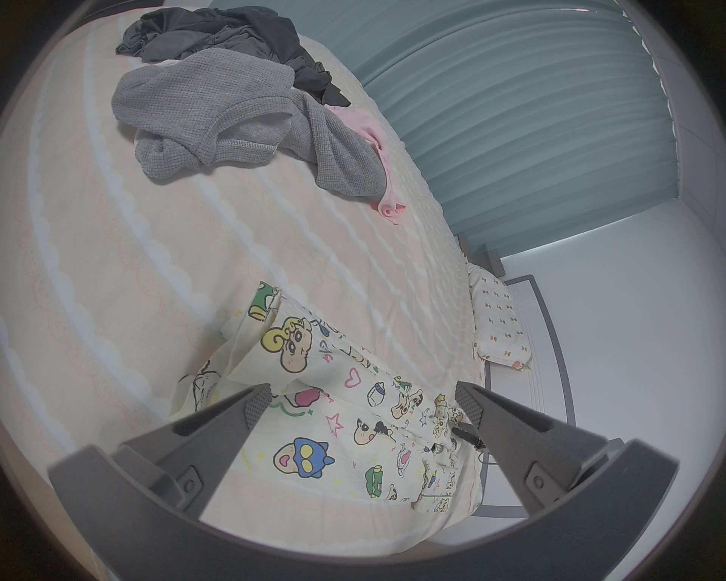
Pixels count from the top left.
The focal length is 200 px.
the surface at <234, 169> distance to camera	17.7 centimeters
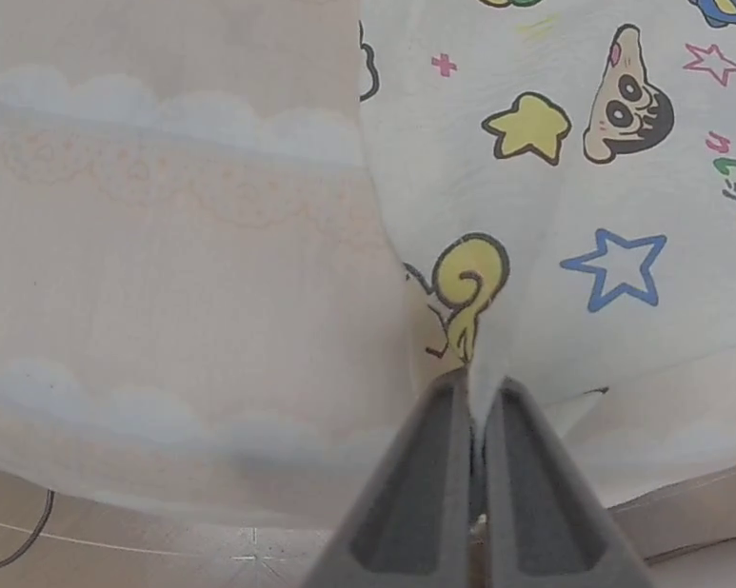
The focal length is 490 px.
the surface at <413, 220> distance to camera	11.7 centimeters
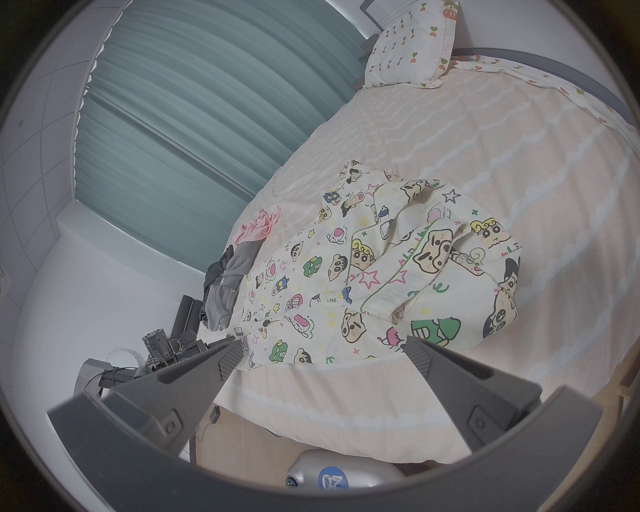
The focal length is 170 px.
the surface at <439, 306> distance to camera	13.3 centimeters
